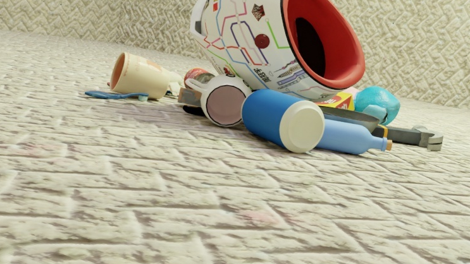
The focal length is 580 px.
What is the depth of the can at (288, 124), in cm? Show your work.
Edge pixels: (241, 108), (323, 132)
Physical size ≈ 13.4 cm
Size in the image = sqrt((323 - 241)^2 + (132 - 108)^2) = 85 px
Distance = focal length * physical size / size in the image = 580 * 13.4 / 85 = 91.4 cm
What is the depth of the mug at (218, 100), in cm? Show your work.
Edge pixels: (188, 87), (249, 87)
Physical size ≈ 10.6 cm
Size in the image = 249 - 188 = 61 px
Distance = focal length * physical size / size in the image = 580 * 10.6 / 61 = 100.8 cm
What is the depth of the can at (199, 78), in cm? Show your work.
Edge pixels: (185, 87), (213, 73)
Physical size ≈ 7.4 cm
Size in the image = sqrt((213 - 185)^2 + (87 - 73)^2) = 31 px
Distance = focal length * physical size / size in the image = 580 * 7.4 / 31 = 138.5 cm
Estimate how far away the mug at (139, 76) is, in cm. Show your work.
Edge pixels: (112, 70), (169, 84)
Physical size ≈ 12.0 cm
Size in the image = sqrt((169 - 112)^2 + (84 - 70)^2) = 59 px
Distance = focal length * physical size / size in the image = 580 * 12.0 / 59 = 118.0 cm
